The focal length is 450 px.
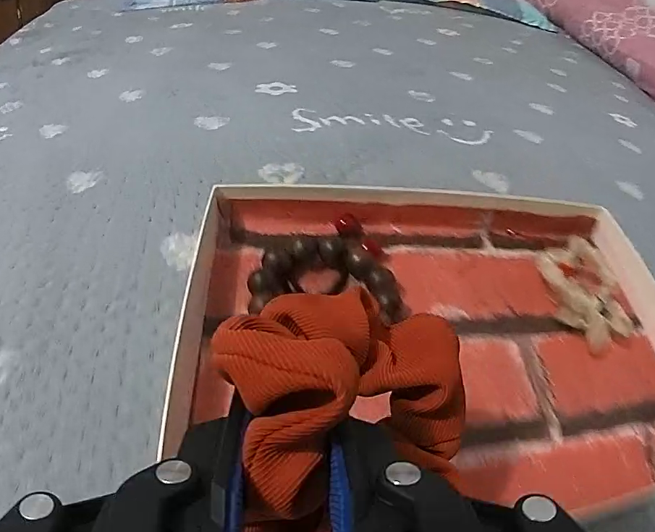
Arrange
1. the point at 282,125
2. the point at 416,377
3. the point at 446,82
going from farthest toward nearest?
the point at 446,82 > the point at 282,125 > the point at 416,377

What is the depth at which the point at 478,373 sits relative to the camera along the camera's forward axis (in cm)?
25.2

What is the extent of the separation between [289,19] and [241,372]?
3.144 feet

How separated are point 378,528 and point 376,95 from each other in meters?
0.563

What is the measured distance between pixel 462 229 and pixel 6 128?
1.833 feet

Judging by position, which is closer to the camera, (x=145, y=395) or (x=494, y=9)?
(x=145, y=395)

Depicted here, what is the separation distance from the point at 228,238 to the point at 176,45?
0.584m

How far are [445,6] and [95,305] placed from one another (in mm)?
1290

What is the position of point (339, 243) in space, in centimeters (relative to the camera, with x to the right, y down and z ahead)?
(0.8, -1.5, 29.6)

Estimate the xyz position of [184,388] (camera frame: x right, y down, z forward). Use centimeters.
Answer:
(-7.1, 6.2, 21.2)

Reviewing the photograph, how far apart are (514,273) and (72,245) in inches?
13.33

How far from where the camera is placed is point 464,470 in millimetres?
207

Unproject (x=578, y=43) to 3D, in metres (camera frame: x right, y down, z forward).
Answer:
(0.799, -0.693, 1.113)

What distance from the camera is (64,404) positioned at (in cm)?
21.2

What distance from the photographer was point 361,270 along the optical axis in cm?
28.6

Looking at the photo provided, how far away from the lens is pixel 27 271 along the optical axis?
282 mm

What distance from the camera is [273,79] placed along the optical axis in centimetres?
58.2

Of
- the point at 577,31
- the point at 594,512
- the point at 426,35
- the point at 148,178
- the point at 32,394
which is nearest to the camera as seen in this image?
the point at 594,512

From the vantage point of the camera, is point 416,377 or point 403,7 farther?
point 403,7

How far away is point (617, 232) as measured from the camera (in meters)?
0.323

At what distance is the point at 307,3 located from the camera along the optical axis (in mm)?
1016

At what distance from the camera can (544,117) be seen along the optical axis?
579mm

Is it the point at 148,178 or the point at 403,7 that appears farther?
the point at 403,7
